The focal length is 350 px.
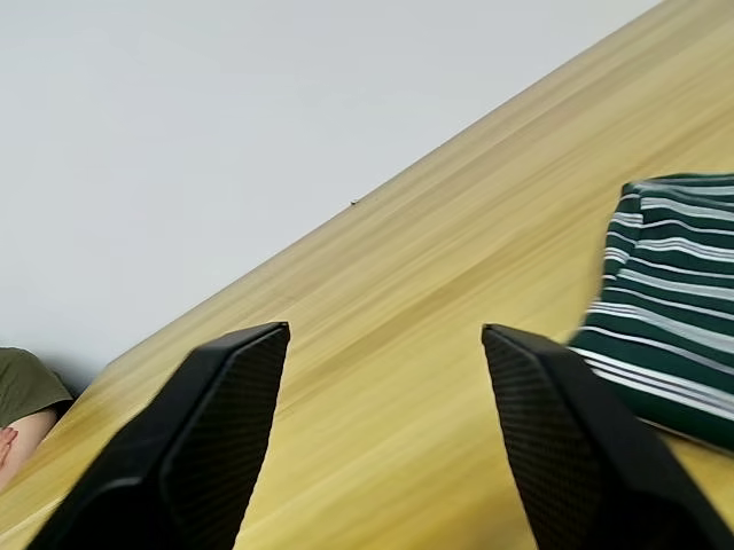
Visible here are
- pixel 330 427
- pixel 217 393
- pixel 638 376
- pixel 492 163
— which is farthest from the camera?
pixel 492 163

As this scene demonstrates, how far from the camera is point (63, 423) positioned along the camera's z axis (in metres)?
0.653

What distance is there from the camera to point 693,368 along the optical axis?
0.147m

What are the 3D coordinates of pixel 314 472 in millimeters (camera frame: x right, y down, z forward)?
(-38, 113, 224)

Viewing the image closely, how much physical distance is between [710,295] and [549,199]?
19.7cm

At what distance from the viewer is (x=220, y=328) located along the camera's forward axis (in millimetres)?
578

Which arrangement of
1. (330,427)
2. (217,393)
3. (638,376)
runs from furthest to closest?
1. (330,427)
2. (638,376)
3. (217,393)

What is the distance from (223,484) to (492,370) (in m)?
0.067

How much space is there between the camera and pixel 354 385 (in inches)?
10.78

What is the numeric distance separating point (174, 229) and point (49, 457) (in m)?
0.436

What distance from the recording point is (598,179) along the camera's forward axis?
32.8 cm

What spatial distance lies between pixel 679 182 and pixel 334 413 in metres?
0.300

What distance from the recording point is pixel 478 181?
476mm

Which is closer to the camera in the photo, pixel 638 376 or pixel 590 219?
pixel 638 376

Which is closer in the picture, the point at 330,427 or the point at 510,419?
the point at 510,419

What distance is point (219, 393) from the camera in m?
0.063

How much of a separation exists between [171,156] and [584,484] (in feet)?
2.575

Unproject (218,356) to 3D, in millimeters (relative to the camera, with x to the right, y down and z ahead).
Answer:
(-30, 12, 68)

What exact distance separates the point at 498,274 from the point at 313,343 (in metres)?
0.192

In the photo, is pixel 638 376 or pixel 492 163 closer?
pixel 638 376

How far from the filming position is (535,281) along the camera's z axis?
0.264 m

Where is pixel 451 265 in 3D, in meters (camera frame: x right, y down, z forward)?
(0.077, -0.032, 0.343)

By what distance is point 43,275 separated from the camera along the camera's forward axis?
717 millimetres
